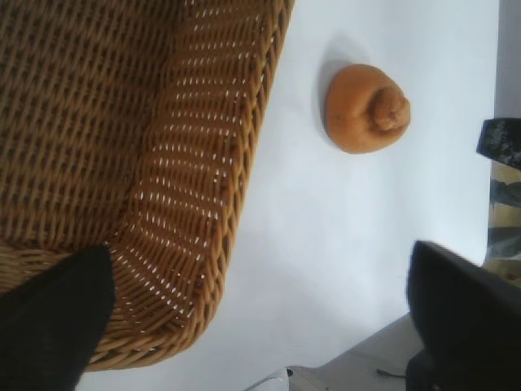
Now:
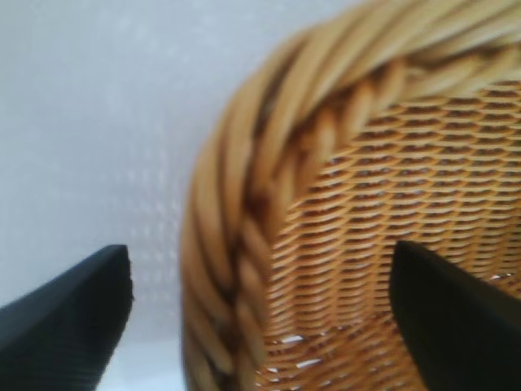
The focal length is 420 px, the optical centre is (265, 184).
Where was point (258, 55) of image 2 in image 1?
out of view
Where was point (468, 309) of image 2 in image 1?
on the gripper
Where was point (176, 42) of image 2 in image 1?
out of view
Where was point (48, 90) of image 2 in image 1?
out of view
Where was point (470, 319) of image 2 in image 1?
on the gripper
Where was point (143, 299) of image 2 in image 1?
out of view
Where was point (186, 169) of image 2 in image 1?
out of view
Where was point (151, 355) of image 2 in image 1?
out of view
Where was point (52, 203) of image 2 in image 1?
out of view
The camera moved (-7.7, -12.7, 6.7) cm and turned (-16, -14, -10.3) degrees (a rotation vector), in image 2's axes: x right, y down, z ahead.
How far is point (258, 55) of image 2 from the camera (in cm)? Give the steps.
Match in image 1: out of view, so can't triangulate
Estimated depth ≈ 14.7 cm
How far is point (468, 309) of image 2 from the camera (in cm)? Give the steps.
Match in image 1: it moves with the camera, so can't triangulate
Estimated depth ≈ 8.4 cm
